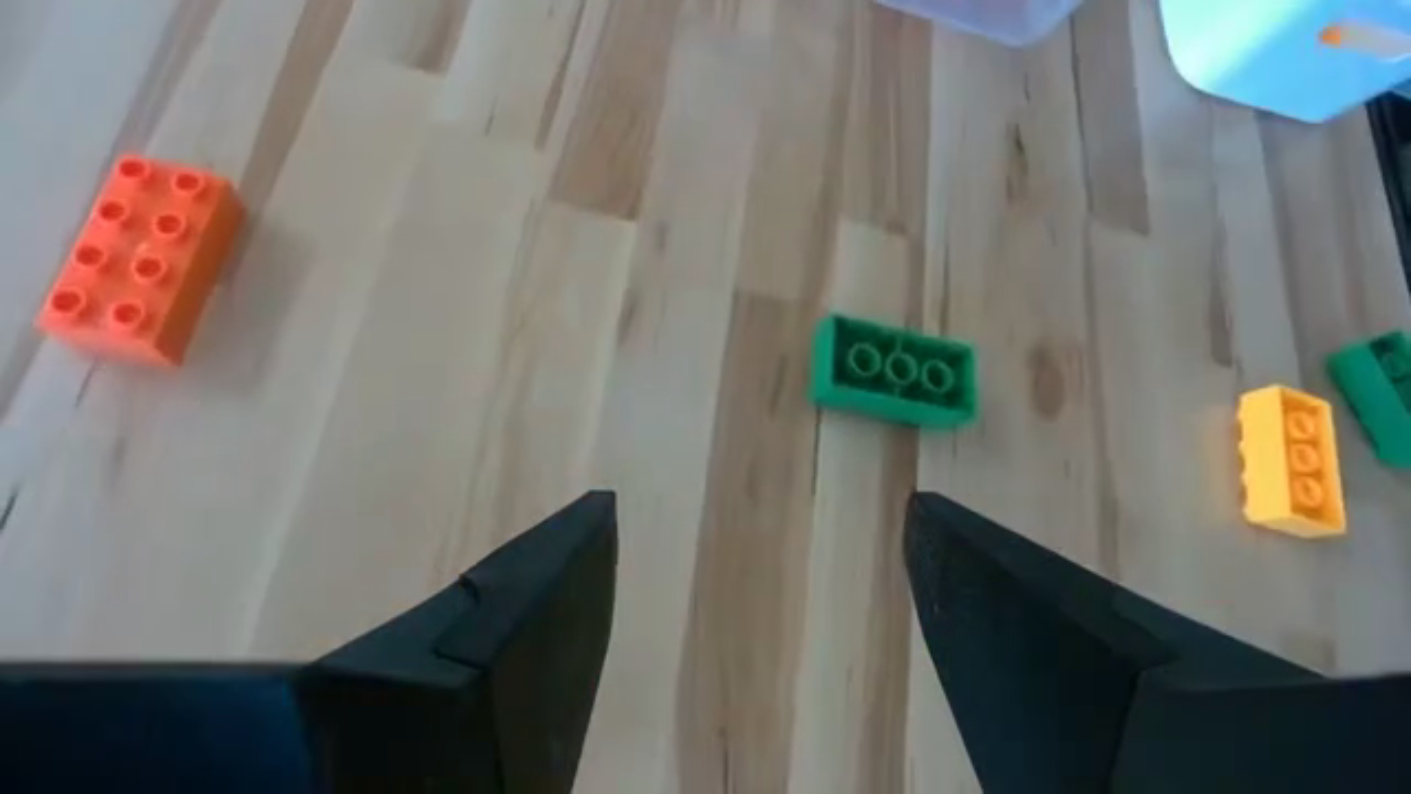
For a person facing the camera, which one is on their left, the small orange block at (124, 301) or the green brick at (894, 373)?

The green brick

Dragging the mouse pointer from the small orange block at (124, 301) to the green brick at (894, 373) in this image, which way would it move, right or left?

Right

